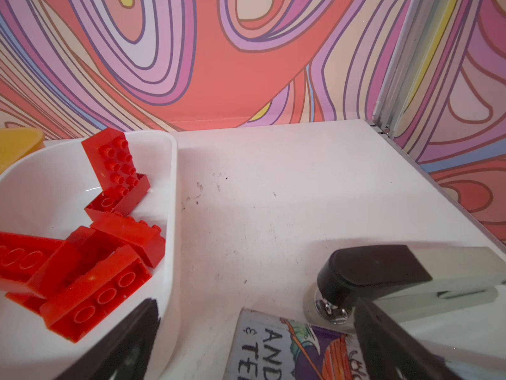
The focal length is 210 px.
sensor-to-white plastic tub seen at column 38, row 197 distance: 226 mm.
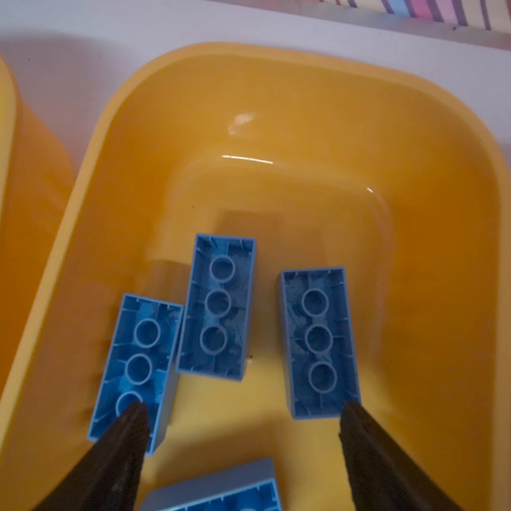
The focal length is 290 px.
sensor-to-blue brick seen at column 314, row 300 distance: 143 mm.
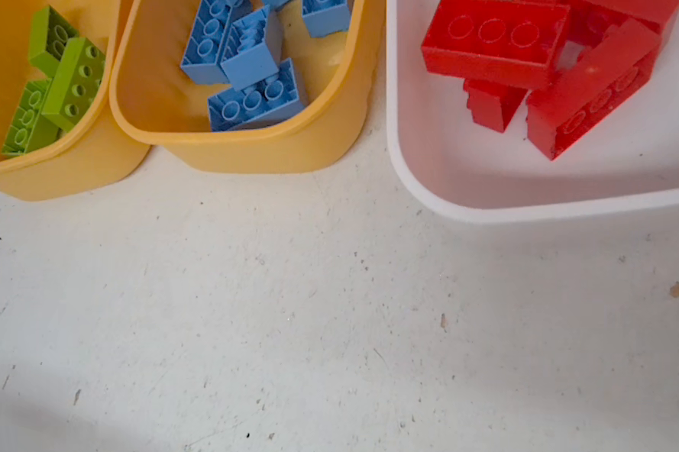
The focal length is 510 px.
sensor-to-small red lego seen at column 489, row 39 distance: 254 mm.
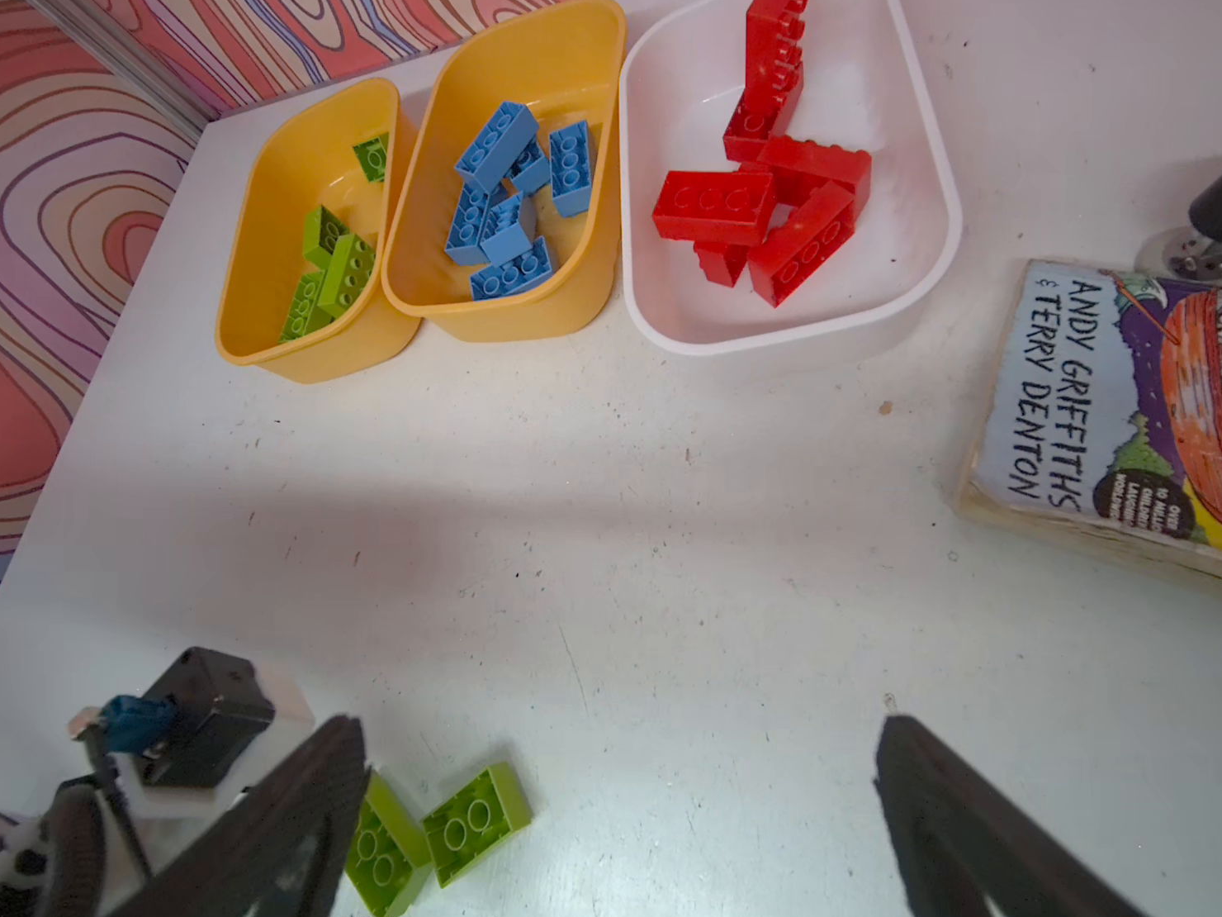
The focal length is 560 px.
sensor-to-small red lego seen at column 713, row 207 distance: 313 mm.
